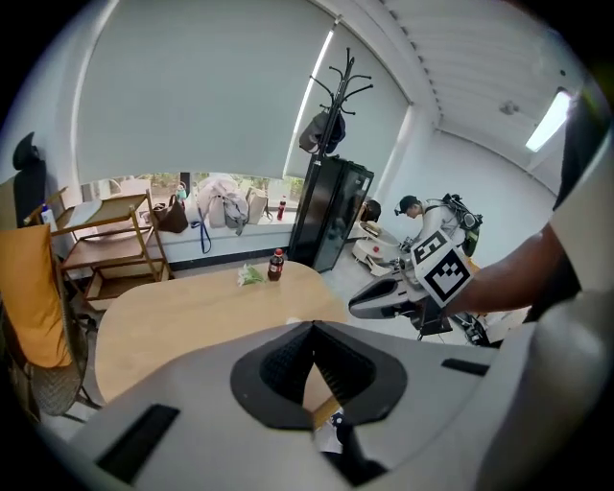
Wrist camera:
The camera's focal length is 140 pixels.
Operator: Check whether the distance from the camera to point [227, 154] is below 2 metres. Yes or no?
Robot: yes
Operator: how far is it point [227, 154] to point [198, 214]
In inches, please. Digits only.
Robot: 19.8
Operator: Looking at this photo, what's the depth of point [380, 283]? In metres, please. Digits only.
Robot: 0.249
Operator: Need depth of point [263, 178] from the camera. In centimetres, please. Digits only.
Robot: 131.5
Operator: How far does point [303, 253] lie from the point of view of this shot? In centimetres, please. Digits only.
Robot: 124.6
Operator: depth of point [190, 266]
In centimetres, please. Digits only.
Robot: 100.6
